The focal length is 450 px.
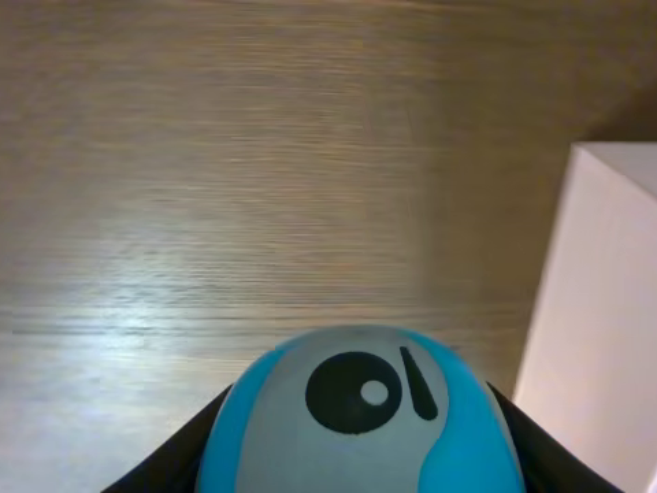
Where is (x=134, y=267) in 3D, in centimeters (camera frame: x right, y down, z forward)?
(-9.7, 1.1, 23.1)

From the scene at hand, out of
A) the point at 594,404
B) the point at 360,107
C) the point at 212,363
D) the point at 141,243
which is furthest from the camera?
the point at 212,363

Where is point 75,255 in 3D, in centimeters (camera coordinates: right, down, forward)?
(-12.5, 0.4, 23.1)

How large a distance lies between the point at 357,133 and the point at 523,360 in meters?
0.152

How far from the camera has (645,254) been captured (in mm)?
123

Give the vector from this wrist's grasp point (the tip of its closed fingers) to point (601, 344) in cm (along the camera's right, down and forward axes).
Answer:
(8.9, 0.0, 5.3)

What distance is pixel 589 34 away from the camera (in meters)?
0.158

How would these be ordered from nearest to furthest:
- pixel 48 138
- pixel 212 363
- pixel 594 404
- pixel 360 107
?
1. pixel 594 404
2. pixel 360 107
3. pixel 48 138
4. pixel 212 363

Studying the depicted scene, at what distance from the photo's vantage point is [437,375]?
76 millimetres

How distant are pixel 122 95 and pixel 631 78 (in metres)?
0.204

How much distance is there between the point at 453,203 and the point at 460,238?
0.061 feet

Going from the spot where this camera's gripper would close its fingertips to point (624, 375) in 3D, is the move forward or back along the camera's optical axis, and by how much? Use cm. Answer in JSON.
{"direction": "forward", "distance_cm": 3.8}

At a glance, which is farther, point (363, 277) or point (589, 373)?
point (363, 277)

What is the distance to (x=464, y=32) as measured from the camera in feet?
0.535

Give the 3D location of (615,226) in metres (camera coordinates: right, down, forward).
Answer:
(0.097, -0.007, 0.142)

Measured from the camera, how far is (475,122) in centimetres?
17.8

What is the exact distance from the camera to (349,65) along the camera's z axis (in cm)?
17.3

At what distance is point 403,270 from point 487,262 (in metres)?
0.041

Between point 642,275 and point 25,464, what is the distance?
388 millimetres

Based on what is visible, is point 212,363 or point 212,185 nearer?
point 212,185

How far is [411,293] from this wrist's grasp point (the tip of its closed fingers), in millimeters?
132

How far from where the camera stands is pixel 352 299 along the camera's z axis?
8.93 inches

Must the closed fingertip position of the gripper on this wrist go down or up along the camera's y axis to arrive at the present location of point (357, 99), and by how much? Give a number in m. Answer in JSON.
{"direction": "up", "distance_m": 0.093}

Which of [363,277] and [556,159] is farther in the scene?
[363,277]

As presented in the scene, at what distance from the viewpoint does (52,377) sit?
27.6 cm

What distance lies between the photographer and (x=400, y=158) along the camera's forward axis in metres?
0.189

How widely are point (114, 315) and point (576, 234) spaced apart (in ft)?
0.762
